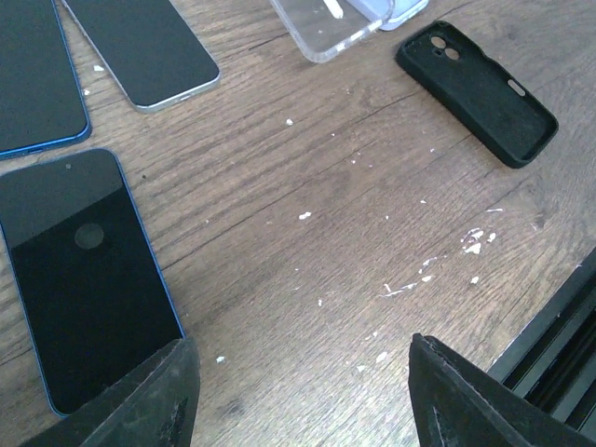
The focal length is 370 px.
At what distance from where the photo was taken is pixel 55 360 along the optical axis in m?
0.19

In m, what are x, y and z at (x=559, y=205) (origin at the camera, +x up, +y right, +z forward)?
(0.018, 0.217, 0.305)

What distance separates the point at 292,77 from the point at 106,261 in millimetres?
197

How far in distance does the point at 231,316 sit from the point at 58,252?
105mm

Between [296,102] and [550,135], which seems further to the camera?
[550,135]

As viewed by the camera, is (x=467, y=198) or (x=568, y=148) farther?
(x=568, y=148)

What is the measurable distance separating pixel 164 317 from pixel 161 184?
0.289 feet

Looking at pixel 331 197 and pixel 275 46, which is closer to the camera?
pixel 331 197

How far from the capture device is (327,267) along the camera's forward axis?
9.60 inches

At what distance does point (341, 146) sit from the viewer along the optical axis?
0.925 feet

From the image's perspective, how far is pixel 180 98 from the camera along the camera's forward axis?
264 millimetres

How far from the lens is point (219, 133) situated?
0.27 metres

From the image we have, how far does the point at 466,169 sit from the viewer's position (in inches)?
11.76

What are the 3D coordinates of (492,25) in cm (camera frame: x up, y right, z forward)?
(21.0, 19.8, 37.6)

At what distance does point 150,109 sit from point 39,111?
68mm

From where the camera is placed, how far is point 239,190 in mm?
252

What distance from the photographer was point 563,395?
244mm

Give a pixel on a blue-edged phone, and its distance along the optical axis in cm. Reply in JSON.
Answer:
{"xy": [84, 279], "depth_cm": 20.4}
